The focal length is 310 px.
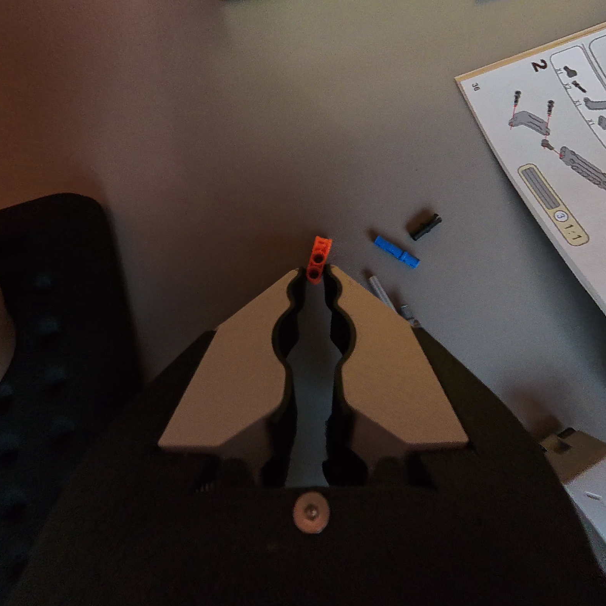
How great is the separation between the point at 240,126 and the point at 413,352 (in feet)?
0.502

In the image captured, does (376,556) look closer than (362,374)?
Yes

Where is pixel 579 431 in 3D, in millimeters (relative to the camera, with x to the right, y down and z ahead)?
(117, 54, 126)

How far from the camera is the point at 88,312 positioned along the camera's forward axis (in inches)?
5.75

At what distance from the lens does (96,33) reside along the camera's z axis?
0.185 metres

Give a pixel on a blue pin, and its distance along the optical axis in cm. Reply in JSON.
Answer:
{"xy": [395, 251], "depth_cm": 14.8}

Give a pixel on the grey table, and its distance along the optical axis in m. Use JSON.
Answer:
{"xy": [251, 126], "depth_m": 0.169}

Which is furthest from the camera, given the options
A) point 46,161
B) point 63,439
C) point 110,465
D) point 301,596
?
point 46,161

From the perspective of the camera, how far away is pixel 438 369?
80mm

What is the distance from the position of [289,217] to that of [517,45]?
157mm

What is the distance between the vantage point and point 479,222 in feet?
0.496

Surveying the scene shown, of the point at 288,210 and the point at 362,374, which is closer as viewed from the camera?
the point at 362,374

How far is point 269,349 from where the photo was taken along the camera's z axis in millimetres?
89

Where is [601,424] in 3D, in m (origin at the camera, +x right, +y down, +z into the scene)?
(0.135, 0.055, 0.134)

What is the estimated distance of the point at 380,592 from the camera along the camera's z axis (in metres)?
0.042

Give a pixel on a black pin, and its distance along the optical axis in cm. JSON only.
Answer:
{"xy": [425, 226], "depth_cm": 14.8}

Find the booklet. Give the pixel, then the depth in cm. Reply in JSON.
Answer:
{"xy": [588, 166], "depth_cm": 14.4}

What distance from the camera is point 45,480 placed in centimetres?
13.3

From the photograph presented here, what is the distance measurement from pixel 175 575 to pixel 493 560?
1.78 inches

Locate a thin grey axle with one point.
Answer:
(381,293)

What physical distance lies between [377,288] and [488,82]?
0.127 meters

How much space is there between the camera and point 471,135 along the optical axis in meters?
0.157
